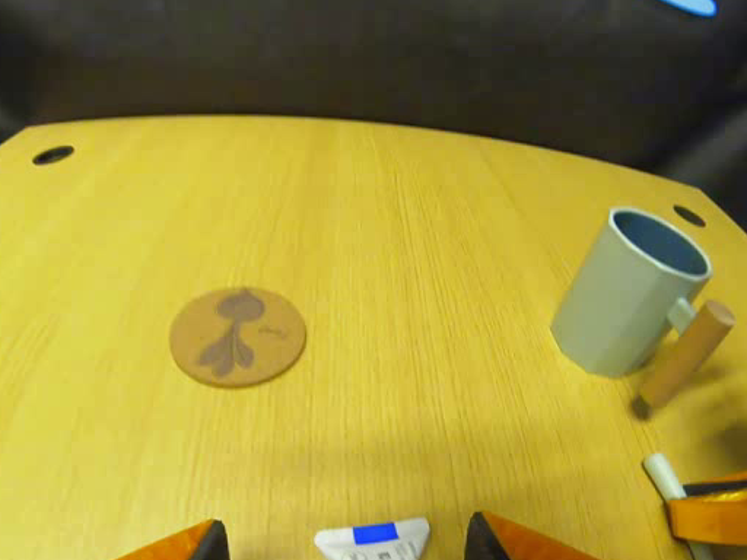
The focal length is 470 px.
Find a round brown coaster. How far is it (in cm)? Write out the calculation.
Position in the image: (237, 336)
Edge pixels: (169, 338), (305, 338)
Size in the image = 305 - 169 = 136 px
Real size ≈ 8.4 cm
Distance = focal length × real size / size in the image = 470 × 8.4 / 136 = 29.0 cm
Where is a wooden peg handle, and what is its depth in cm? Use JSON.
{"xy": [686, 355], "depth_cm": 20.2}
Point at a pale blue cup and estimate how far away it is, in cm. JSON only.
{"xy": [629, 292], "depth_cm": 23.8}
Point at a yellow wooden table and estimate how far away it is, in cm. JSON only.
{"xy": [31, 384], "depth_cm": 23.0}
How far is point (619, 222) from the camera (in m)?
0.261
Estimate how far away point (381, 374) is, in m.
0.273
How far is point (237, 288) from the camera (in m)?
0.308
